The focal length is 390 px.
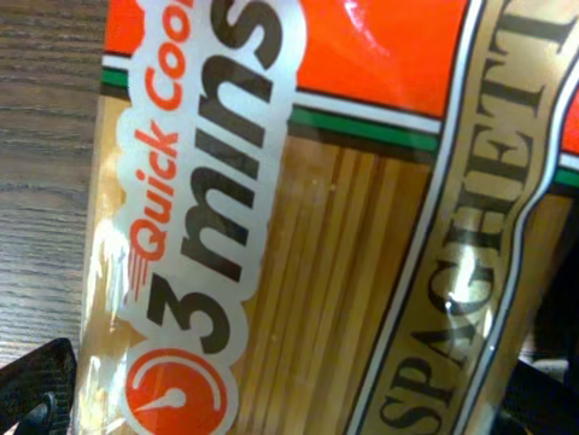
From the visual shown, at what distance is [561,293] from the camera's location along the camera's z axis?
0.315ft

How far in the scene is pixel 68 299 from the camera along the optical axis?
9.7cm

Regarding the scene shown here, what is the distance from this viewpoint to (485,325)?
6.1cm

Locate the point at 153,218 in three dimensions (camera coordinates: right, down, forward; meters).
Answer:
(-0.021, 0.000, 0.059)

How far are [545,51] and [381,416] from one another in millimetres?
59

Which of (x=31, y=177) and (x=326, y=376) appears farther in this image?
(x=31, y=177)

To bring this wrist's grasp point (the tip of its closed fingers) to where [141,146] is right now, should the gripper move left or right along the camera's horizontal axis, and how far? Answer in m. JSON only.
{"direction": "left", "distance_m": 0.017}

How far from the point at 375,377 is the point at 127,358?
0.041 m

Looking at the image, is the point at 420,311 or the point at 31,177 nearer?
the point at 420,311

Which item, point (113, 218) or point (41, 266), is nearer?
point (113, 218)

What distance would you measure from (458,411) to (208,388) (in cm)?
4.1

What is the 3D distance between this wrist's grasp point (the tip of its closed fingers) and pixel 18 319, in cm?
6.7

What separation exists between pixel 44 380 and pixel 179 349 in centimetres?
3.9

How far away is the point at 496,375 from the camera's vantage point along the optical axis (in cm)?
6.5

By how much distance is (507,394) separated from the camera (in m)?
0.079

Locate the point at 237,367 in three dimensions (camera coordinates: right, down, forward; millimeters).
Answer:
(-9, 25, 64)

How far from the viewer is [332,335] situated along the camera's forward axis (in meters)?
0.062

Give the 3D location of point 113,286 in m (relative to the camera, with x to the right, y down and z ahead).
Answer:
(-0.029, 0.011, 0.062)

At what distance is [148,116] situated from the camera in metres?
0.056

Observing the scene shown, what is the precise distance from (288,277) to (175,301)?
1.9 cm

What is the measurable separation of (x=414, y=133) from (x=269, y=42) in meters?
0.023

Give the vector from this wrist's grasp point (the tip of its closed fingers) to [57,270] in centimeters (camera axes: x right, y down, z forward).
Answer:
(-5.4, -2.1, 0.1)

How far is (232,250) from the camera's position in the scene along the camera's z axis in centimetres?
6.0

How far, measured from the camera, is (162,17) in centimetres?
5.3
